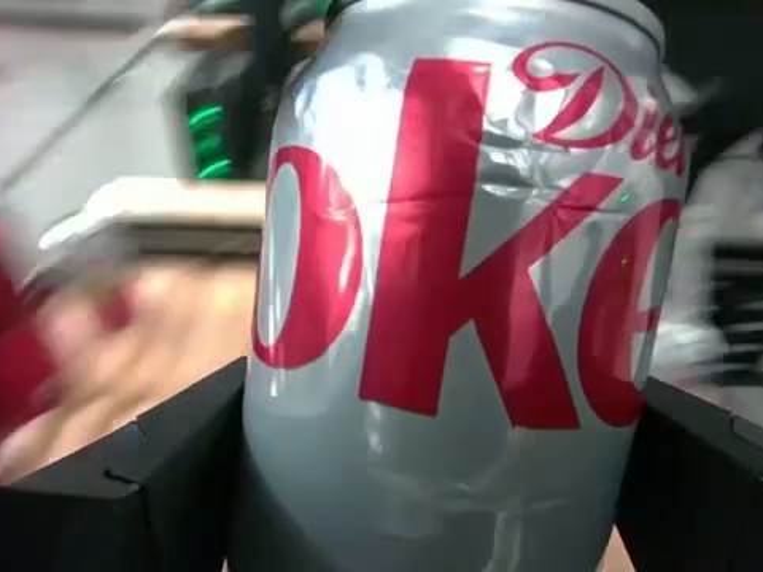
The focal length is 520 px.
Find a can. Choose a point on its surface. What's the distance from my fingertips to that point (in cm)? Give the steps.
Where the fingertips would meet: at (418, 380), depth ≈ 11.0 cm
Can: at (474, 199), depth ≈ 6.6 cm
Forward = object depth - fingertip depth = 6.6 - 11.0 = -4.4 cm
Right of the fingertips ≈ 0.3 cm
Down from the fingertips ≈ -3.1 cm
Distance = √(forward² + right² + down²) = √((-4.4)² + 0.3² + (-3.1)²) = 5.4 cm
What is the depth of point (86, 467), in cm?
6.1
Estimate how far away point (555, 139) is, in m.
0.066
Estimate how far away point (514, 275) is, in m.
0.066
